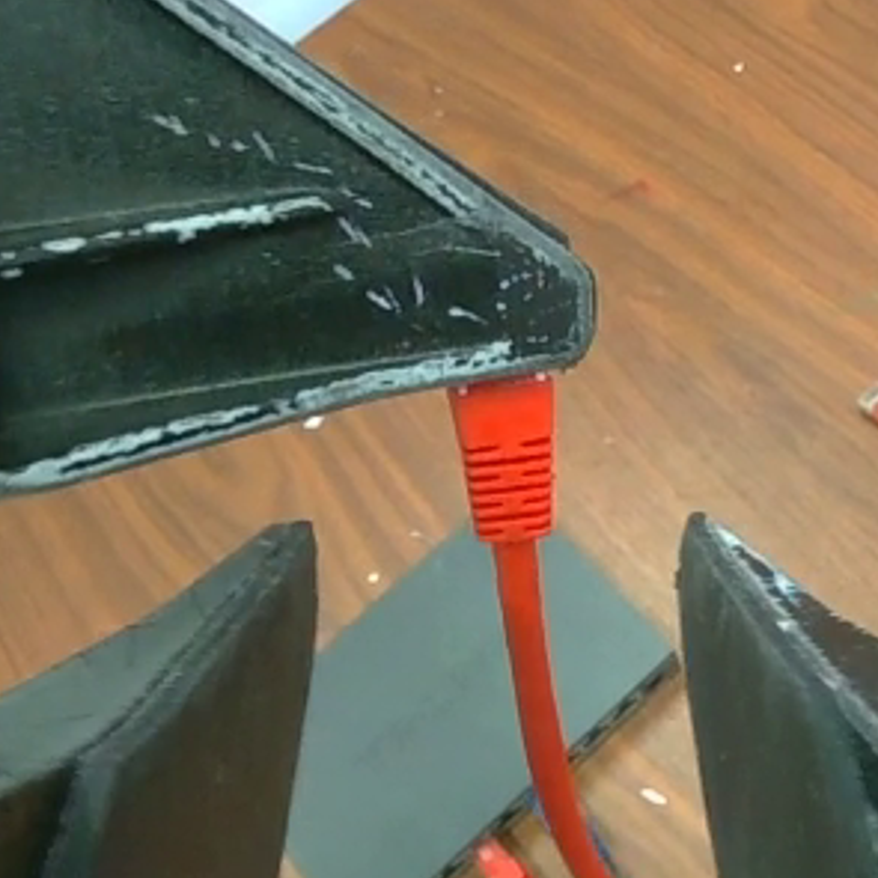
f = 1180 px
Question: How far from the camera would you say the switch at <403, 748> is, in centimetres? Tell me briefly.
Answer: The distance from the camera to the switch at <403, 748> is 44.5 centimetres.

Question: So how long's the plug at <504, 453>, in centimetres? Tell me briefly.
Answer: The real-world length of the plug at <504, 453> comes to approximately 2.1 centimetres.

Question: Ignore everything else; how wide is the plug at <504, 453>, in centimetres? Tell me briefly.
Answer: The true width of the plug at <504, 453> is 1.2 centimetres.

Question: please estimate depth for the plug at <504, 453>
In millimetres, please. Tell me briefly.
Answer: From the viewpoint of this photo, the plug at <504, 453> is 150 millimetres away.

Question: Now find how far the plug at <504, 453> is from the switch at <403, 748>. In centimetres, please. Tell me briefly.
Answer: The distance of the switch at <403, 748> from the plug at <504, 453> is about 32.2 centimetres.

